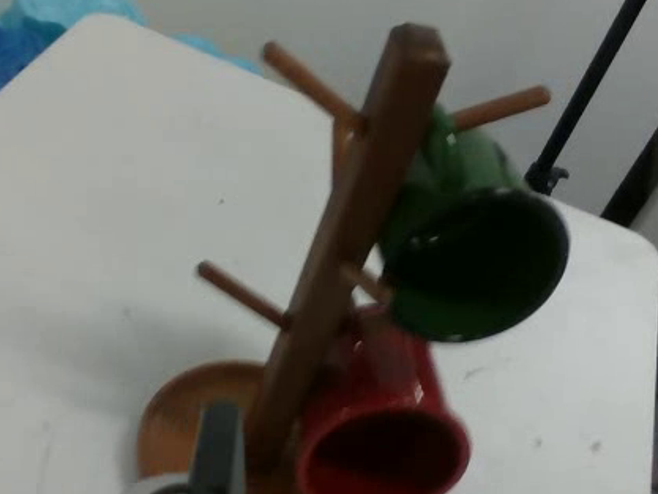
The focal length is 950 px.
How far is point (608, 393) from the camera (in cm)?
74.2
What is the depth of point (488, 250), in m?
0.462
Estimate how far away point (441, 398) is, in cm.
51.7
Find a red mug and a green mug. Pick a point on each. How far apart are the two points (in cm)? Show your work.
Red mug: at (385, 447), depth ≈ 58.1 cm
Green mug: at (472, 243), depth ≈ 46.1 cm
Gap across the image ≈ 12.0 cm
Depth gap = 58.1 - 46.1 = 12.0 cm
Distance = √(gap across the image² + depth gap²) = √(12.0² + 12.0²) = 17.0 cm
